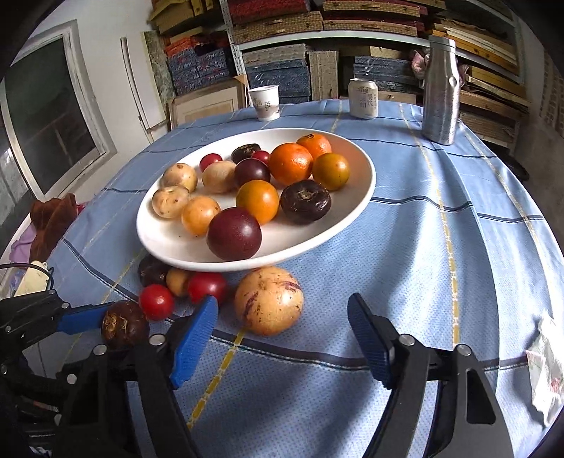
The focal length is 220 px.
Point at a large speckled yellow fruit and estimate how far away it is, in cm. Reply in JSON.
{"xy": [269, 298], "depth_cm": 12.0}
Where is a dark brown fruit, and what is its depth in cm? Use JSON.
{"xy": [124, 329], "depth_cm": 9.7}
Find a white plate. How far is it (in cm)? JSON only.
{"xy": [317, 243], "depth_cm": 13.4}
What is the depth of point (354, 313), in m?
0.100
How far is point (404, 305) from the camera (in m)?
0.122
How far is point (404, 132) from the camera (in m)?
0.329
